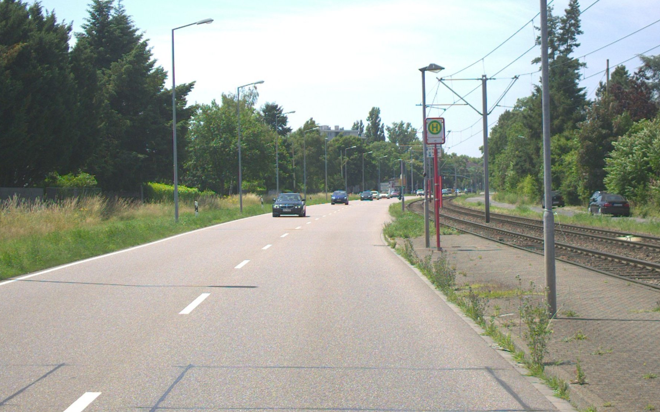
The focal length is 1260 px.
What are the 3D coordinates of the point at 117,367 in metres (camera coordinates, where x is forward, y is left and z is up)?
(10.97, 1.84, -1.39)

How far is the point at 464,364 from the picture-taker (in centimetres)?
1153

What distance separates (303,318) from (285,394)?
18.4ft

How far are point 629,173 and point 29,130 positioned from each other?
4013cm

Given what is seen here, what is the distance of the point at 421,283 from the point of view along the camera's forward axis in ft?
69.1

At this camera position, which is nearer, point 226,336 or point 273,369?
point 273,369

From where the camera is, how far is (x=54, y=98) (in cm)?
5762

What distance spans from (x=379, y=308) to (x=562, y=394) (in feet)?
23.0

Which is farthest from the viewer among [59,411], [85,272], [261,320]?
[85,272]

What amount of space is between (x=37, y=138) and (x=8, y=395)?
49.3 meters

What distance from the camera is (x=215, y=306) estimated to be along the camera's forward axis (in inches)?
655

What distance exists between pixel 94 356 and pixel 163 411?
3.11m

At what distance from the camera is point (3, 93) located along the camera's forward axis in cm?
5426

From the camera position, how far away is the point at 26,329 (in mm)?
13797

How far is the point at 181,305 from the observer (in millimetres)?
16592

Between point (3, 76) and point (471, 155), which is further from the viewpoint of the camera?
point (3, 76)

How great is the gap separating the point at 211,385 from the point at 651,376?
347 cm

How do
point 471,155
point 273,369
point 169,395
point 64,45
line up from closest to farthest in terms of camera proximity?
1. point 169,395
2. point 273,369
3. point 471,155
4. point 64,45

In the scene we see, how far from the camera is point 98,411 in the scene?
886 cm

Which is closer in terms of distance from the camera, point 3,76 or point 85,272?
point 85,272

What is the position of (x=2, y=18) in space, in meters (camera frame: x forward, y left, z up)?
(58.73, 15.23, 8.64)

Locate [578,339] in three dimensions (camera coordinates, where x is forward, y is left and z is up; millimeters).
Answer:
(12430, -2442, -1304)

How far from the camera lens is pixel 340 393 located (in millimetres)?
9763
